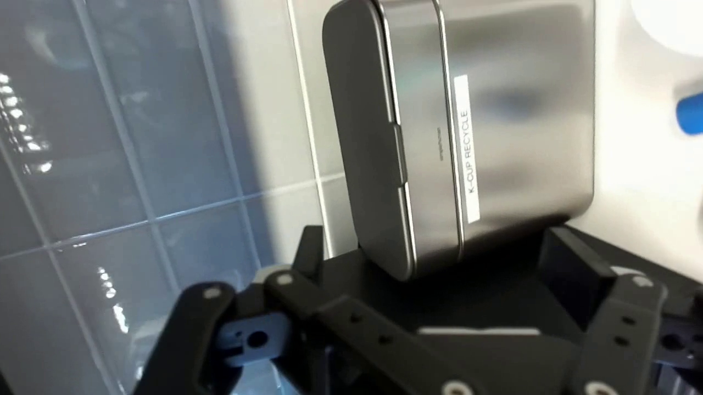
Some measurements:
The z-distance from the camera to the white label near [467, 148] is 32.6 centimetres.
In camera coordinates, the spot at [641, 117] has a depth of 34.4 centimetres.
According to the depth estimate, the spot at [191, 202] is 48.9 centimetres from the camera.
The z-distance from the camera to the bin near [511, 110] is 33.4 centimetres.
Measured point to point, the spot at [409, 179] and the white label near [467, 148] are 5.7 centimetres apart.
